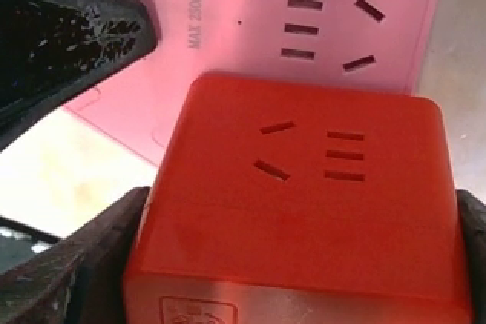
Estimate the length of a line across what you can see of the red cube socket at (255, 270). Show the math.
Real span ~ 5.5 cm
Opposite edges: (131, 257), (468, 293)
Apparent span = sqrt((468 - 131)**2 + (293 - 257)**2) = 339 px
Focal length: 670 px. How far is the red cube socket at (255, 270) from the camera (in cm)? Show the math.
Distance = focal length * real span / apparent span = 670 * 5.5 / 339 = 10.9 cm
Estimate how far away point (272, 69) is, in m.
0.153
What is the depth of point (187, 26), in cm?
14.7
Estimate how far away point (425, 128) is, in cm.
14.3
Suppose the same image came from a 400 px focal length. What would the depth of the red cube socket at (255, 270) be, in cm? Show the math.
Distance = focal length * real span / apparent span = 400 * 5.5 / 339 = 6.5 cm
